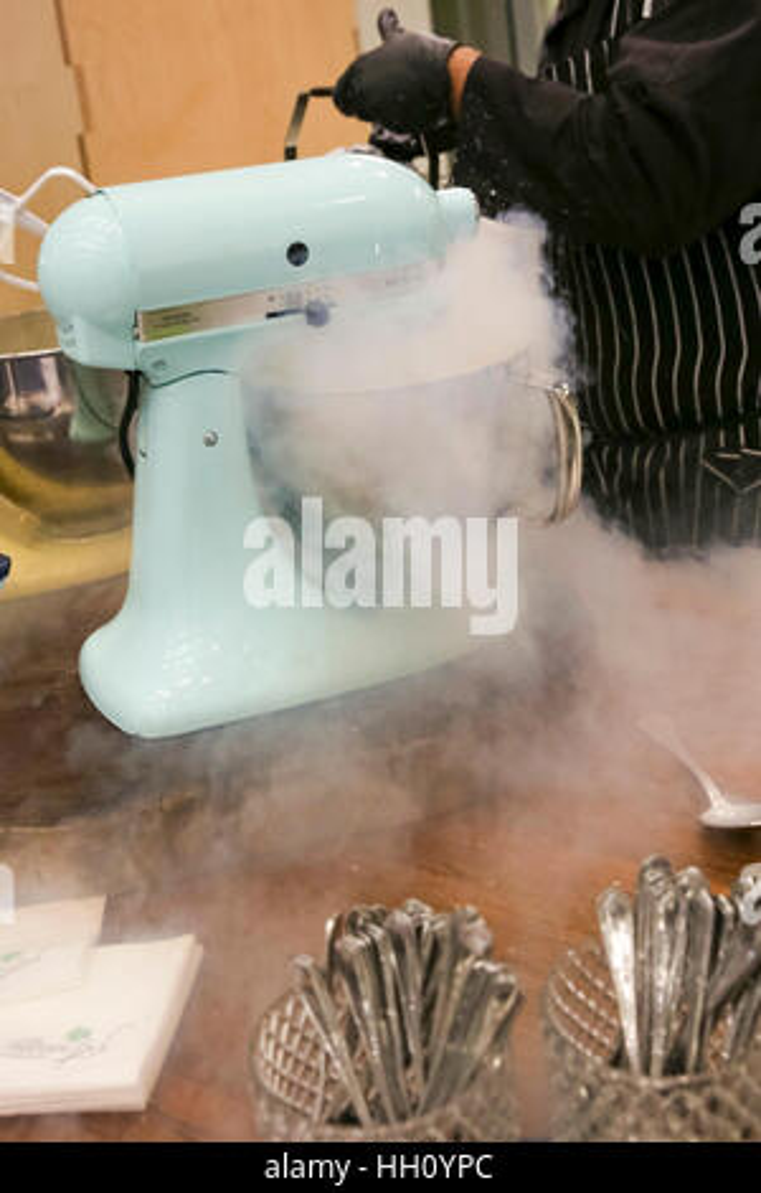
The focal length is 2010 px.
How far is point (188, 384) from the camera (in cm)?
119.0
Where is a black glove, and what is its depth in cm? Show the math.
Pixel: (402, 85)
Edges: (371, 52), (452, 145)
Span in pixels = sqrt((452 - 371)**2 + (145 - 52)**2) = 123 px
Real span ~ 9.8 cm
Distance from the camera = focal length * real span / span in pixels = 2010 * 9.8 / 123 = 160.1 cm
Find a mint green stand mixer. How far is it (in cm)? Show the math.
Pixel: (191, 427)
Edges: (216, 722), (247, 168)
Span in pixels = sqrt((247 - 216)**2 + (722 - 168)**2) = 555 px
Real span ~ 32.8 cm
Distance from the camera = focal length * real span / span in pixels = 2010 * 32.8 / 555 = 118.8 cm
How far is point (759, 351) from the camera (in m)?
1.676
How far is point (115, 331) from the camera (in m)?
1.154
